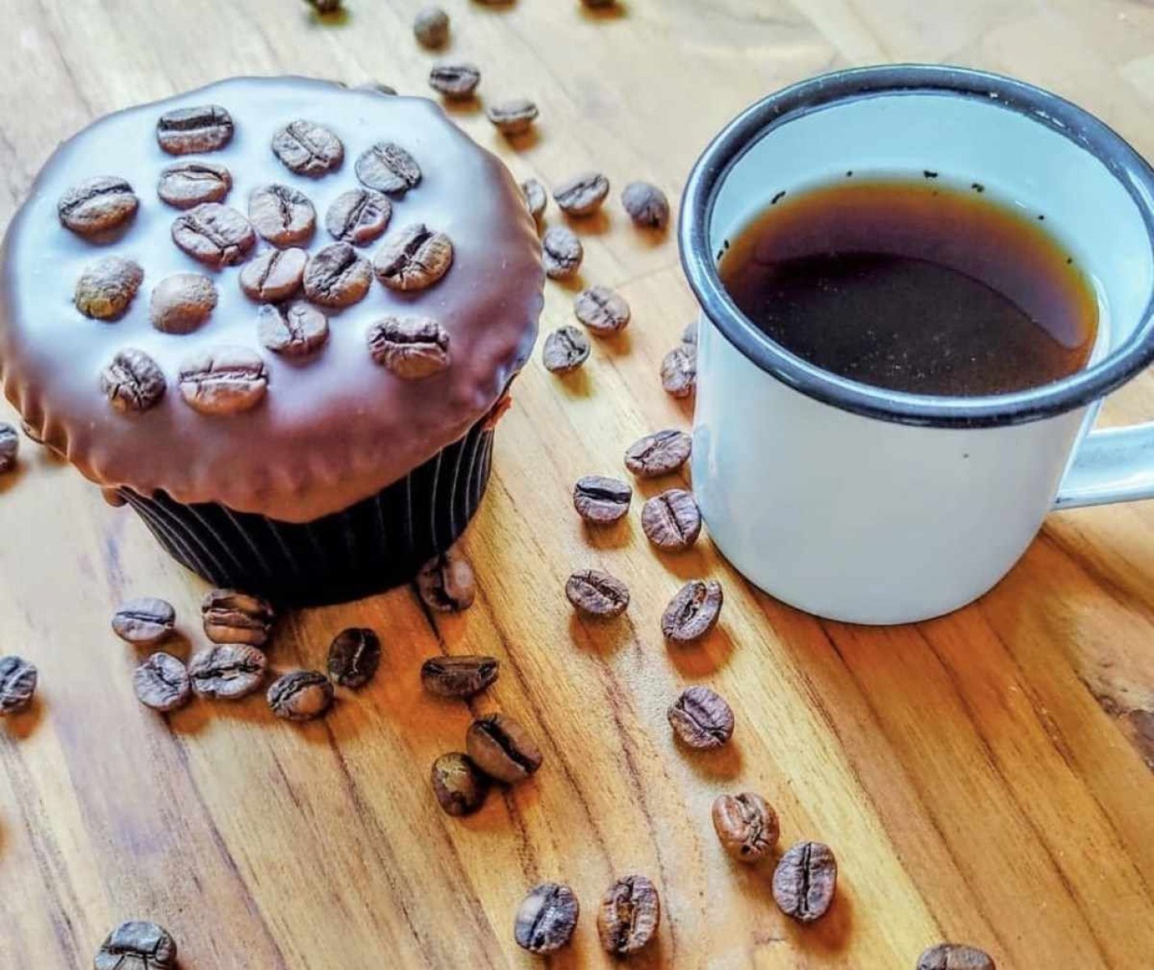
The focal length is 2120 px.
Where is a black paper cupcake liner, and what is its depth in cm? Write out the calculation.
Position in the image: (334, 538)
Edges: (175, 559), (480, 500)
Apparent span = √((480 − 175)² + (559 − 500)²) = 311 px
Real span ≈ 4.5 cm
Depth = focal length × real span / apparent span = 2120 × 4.5 / 311 = 30.7 cm
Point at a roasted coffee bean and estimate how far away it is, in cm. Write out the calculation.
Position in the image: (213, 234)
Edges: (172, 224), (255, 244)
Apparent span = √((255 − 172)² + (244 − 224)²) = 85 px
Real span ≈ 1.2 cm
Depth = focal length × real span / apparent span = 2120 × 1.2 / 85 = 29.9 cm
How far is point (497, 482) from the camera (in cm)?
32.6
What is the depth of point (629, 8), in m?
0.381
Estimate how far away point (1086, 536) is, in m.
0.317
